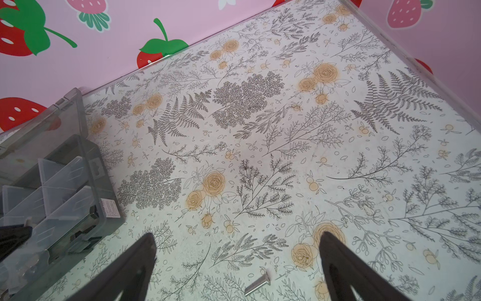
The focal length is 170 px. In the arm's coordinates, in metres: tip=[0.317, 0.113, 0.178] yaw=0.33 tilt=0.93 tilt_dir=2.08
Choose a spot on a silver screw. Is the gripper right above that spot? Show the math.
Silver screw: at (258, 286)
Spot straight below the gripper: (264, 238)
Offset right in the image ≈ -0.011 m
Offset up in the image ≈ -0.052 m
Image right, in the arm's axes = (cos(yaw), sin(yaw)) = (cos(0.33), sin(0.33)) = (0.946, 0.324)
Image up, in the arm's axes = (-sin(yaw), cos(yaw)) = (-0.324, 0.946)
Move = offset right × image right + offset up × image up = -0.011 × (0.946, 0.324) + (-0.052) × (-0.324, 0.946) = (0.006, -0.053) m
Target = tip + move = (0.317, 0.113) + (0.006, -0.053) = (0.323, 0.060) m
Distance to move = √(0.006² + (-0.053)²) = 0.053 m
Lined up (within 0.02 m)? 0.053 ≥ 0.02, so no
